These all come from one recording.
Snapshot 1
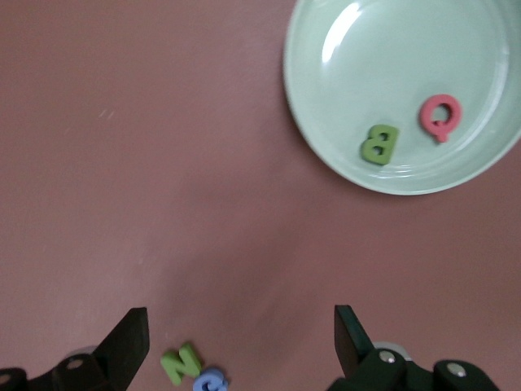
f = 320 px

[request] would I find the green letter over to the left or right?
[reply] right
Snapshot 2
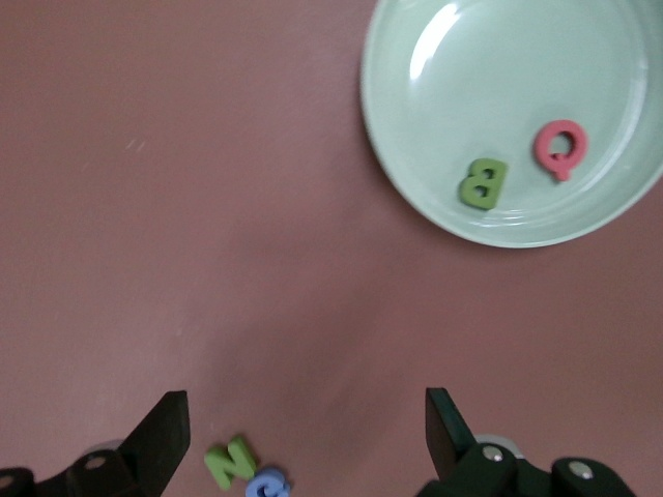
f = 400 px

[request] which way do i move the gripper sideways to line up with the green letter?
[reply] right
